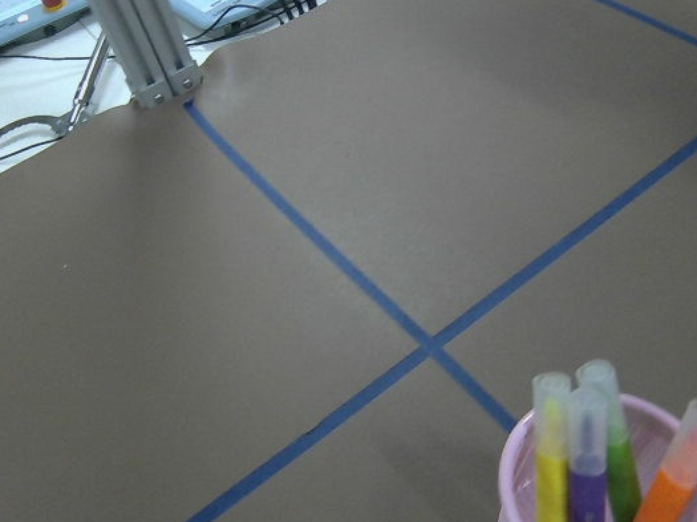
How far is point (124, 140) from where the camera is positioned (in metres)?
0.58

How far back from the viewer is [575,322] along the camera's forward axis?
0.41 metres

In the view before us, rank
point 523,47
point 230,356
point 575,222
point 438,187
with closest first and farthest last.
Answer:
point 230,356, point 575,222, point 438,187, point 523,47

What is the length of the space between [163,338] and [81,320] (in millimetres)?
71

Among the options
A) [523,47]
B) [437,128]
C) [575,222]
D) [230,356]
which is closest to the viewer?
[230,356]

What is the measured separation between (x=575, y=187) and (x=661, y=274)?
9.4 cm

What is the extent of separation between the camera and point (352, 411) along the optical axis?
39.6cm

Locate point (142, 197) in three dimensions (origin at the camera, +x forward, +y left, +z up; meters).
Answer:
(0.535, 0.179, 0.055)

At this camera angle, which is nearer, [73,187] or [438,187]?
[438,187]

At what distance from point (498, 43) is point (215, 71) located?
28.4cm

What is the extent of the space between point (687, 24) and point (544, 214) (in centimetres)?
27.7

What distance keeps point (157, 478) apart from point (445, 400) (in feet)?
0.61

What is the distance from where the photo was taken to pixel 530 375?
1.294 feet

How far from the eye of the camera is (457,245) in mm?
462

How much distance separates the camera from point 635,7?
0.60 meters

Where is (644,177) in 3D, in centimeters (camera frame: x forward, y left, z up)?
(47.7, -22.9, 6.5)

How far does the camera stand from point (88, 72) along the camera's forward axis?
2.621 feet

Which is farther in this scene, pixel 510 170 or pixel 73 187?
pixel 73 187

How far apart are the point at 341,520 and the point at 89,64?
0.70 meters

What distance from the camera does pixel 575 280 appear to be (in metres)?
0.43

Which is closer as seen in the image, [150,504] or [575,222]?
[150,504]

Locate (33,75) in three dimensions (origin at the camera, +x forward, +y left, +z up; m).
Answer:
(0.861, 0.441, 0.261)

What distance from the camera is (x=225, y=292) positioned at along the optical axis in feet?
1.52
